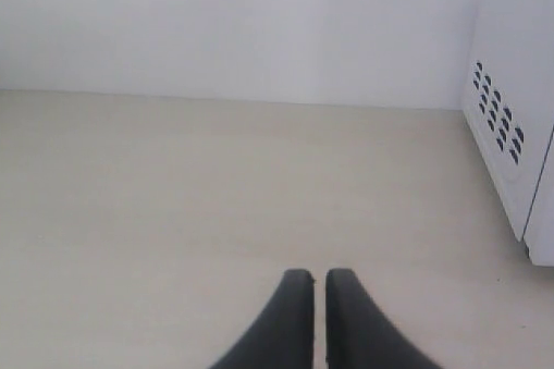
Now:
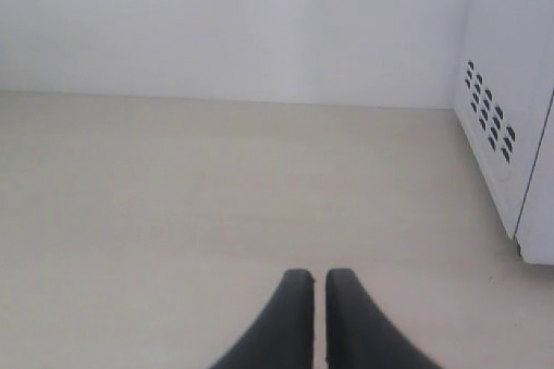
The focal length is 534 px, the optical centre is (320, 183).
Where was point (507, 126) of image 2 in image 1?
[516, 128]
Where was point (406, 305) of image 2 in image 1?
[414, 306]
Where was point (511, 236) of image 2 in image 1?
[519, 238]
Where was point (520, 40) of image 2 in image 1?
[529, 43]
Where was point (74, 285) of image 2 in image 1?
[86, 285]
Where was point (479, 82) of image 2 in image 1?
[487, 83]
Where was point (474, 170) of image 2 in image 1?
[482, 171]
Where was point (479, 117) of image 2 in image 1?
[487, 118]
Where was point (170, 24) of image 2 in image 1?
[179, 25]
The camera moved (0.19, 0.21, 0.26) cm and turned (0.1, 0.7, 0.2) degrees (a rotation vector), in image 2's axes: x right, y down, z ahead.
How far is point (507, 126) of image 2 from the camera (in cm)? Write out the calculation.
Match in image 1: (516, 128)
Lens distortion: small
Without the rotation = (516, 128) rotated by (-0.1, -0.7, -0.2) degrees = (508, 129)
Shift in y = 129 − 126 = 3 px, too small to triangulate
Depth ≈ 44.9 cm
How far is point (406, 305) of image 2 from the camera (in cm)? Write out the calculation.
Match in image 1: (414, 306)
Lens distortion: small
Without the rotation = (414, 306) rotated by (-0.1, -0.7, -0.2) degrees = (408, 306)
Shift in x = 408 − 406 = 2 px, too small to triangulate
Depth ≈ 39.2 cm
